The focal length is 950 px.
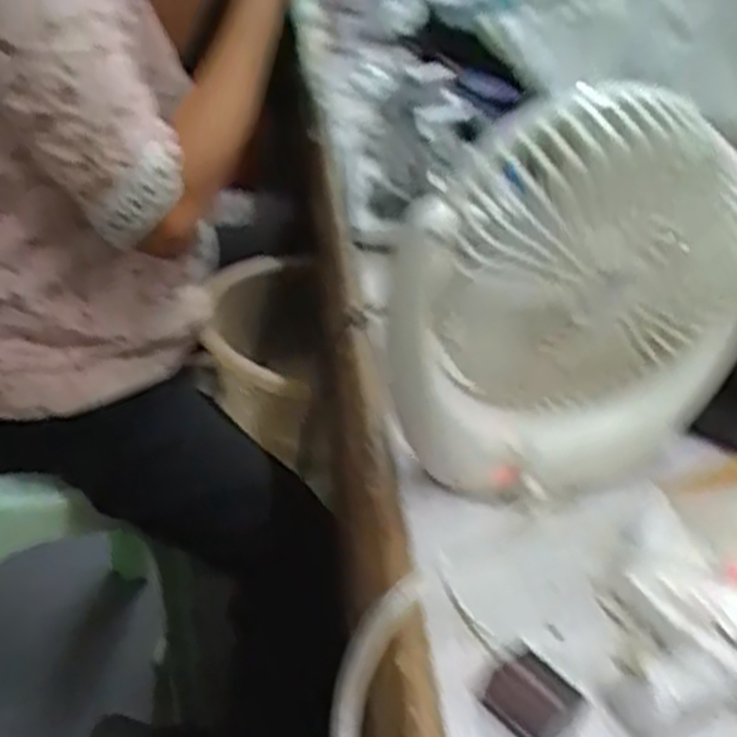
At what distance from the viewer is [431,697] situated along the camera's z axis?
15.98 inches

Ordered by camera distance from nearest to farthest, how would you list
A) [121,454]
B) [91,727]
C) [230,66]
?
[230,66] < [121,454] < [91,727]

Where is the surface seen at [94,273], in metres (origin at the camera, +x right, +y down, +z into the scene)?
(-0.236, -0.082, 0.813)

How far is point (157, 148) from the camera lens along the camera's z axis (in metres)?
0.715

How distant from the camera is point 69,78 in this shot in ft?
2.301

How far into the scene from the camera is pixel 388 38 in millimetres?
1435

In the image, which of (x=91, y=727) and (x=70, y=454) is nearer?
(x=70, y=454)

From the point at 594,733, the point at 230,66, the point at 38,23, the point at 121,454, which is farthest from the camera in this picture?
the point at 121,454

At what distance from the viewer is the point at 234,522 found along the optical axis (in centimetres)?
91.0

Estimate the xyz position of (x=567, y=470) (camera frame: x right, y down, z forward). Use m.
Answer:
(0.115, 0.060, 0.562)

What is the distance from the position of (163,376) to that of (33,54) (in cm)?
32.3

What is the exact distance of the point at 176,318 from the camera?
36.66 inches

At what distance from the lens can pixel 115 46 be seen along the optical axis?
2.314ft

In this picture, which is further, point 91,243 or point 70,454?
point 70,454

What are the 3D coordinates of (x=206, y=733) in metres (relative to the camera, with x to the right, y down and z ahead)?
(-0.193, 0.437, 1.101)

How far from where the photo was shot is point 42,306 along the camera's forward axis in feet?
2.696

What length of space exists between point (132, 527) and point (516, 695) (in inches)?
23.59

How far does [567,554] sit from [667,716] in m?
0.116

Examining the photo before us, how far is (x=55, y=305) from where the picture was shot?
82.3cm

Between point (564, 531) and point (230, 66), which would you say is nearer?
point (564, 531)

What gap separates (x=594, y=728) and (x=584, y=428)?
7.48 inches

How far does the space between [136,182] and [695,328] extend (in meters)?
0.402

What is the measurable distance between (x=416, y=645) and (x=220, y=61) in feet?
1.713
